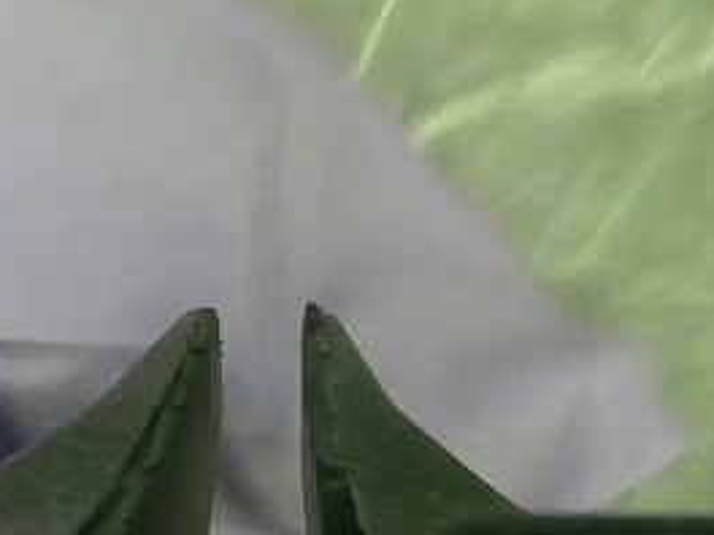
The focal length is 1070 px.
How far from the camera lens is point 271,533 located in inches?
11.83

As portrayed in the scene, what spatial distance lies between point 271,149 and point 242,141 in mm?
13

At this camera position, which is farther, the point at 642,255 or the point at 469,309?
the point at 642,255

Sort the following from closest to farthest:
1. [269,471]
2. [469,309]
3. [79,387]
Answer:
[79,387] < [269,471] < [469,309]

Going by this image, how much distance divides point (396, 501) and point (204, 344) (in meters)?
0.054

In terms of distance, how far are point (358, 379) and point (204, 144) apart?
176mm

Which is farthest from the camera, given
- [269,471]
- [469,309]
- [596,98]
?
[596,98]

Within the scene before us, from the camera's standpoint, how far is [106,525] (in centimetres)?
7.8

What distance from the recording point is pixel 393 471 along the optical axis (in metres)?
0.091

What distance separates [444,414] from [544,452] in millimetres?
33

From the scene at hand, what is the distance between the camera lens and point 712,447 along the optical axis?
1.311 feet

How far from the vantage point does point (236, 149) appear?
289mm

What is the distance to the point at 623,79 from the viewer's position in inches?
14.69

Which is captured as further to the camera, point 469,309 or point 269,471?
point 469,309

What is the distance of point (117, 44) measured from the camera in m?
0.278

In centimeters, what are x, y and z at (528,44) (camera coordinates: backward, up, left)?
(-35.6, 7.5, -5.7)

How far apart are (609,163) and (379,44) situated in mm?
96

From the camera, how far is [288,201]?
0.303 meters

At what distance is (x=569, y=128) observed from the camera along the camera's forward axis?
1.197 feet

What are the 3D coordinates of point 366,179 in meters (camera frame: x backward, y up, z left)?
(-0.327, 0.027, -0.003)

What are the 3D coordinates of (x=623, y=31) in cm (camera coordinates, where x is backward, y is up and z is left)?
(-37.2, 8.3, -9.2)

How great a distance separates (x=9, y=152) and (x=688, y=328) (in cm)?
25.2
